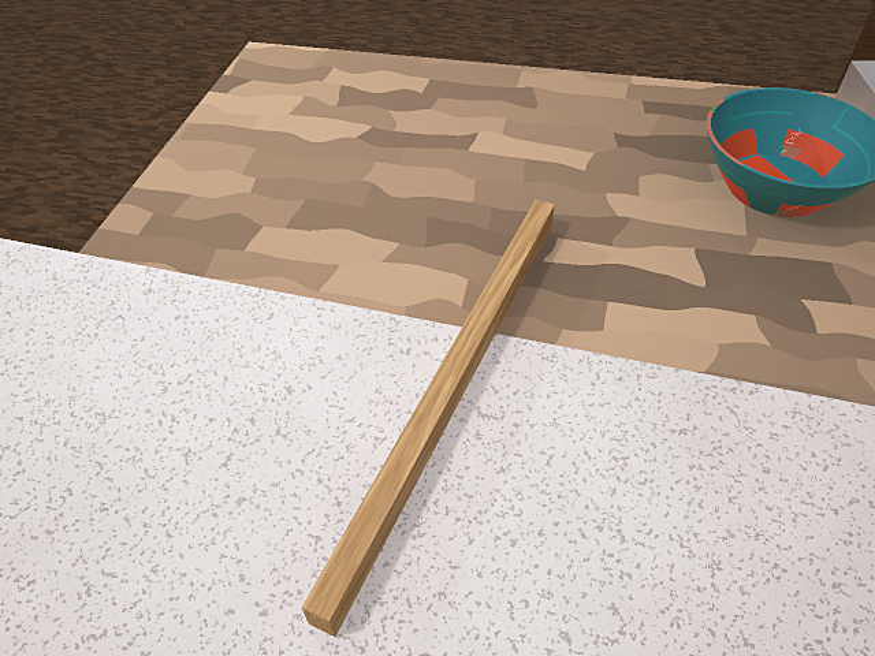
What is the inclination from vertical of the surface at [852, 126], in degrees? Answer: About 26 deg.
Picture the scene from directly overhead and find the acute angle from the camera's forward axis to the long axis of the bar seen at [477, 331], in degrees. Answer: About 26 deg.
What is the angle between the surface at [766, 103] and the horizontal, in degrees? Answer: About 64 deg.
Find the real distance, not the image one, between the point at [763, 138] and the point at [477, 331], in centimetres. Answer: About 24.1 centimetres.
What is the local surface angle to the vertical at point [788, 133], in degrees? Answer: About 33 deg.
